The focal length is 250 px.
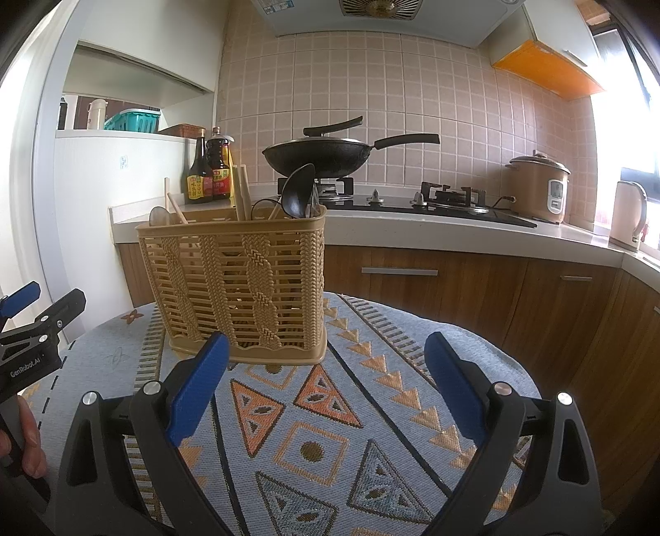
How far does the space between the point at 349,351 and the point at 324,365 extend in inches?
1.34

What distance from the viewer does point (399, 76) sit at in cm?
78.1

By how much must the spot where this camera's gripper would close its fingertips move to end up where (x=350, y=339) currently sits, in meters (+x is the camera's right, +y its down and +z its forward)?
(0.023, 0.043, 0.152)

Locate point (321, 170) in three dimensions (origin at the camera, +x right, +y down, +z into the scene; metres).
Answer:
(-0.018, -0.257, 0.628)

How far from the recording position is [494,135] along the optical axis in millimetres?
807

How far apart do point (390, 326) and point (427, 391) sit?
0.354 feet

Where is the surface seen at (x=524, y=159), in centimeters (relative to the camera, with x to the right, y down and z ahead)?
(74.4, -41.4, 68.2)

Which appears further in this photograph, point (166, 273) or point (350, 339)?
point (350, 339)

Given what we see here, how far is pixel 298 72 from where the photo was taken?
816mm

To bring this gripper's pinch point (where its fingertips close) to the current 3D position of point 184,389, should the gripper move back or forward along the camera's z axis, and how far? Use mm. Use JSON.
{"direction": "back", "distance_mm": 62}

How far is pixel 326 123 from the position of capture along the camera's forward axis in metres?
0.890

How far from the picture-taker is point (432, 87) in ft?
2.555

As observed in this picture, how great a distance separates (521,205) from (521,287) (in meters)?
0.531

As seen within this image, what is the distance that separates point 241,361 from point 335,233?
0.268 m

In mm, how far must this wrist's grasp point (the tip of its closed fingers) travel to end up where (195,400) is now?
75

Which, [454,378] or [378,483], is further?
[378,483]

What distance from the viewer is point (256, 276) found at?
0.204 m

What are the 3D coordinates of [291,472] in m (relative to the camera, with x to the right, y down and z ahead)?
(-0.025, 0.141, 0.133)

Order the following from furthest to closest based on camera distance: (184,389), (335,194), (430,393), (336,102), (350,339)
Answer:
(336,102), (335,194), (350,339), (430,393), (184,389)

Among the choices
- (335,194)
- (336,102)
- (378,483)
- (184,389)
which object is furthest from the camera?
(336,102)

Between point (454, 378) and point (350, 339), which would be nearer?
point (454, 378)

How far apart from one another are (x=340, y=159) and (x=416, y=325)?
46.8 cm

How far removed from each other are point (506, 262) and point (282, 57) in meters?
1.110

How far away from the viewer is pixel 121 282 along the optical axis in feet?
1.735

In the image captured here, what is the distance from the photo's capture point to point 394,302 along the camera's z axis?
1.566 feet

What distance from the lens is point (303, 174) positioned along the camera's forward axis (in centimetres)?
17.4

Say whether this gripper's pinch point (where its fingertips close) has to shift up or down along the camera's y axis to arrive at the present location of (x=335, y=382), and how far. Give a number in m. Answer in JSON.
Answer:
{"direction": "down", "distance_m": 0.069}
